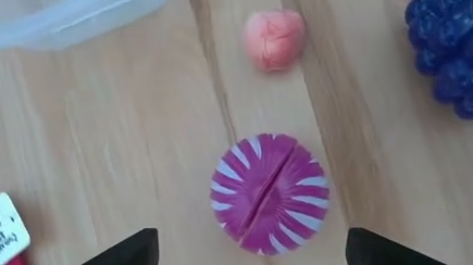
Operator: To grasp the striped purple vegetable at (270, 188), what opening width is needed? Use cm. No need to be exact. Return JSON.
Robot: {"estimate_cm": 5}
